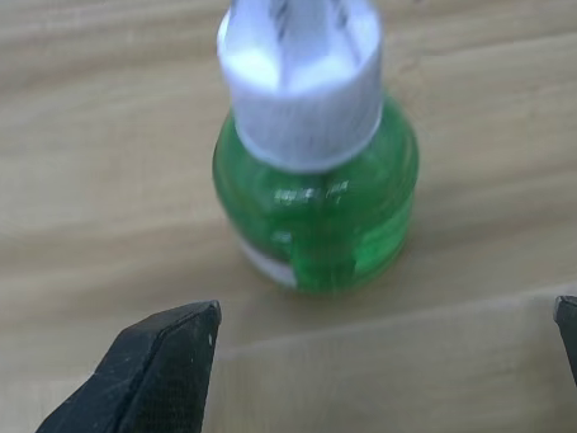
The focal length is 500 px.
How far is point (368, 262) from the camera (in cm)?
10.5
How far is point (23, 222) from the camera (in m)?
0.128
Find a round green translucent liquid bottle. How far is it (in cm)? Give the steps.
Pixel: (324, 231)
Opposite edges: (226, 210), (414, 188)
Apparent span = √((414 - 226)² + (210 - 188)²) = 189 px
Real span ≈ 3.6 cm
Distance = focal length · real span / apparent span = 500 · 3.6 / 189 = 9.5 cm
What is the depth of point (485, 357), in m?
0.111
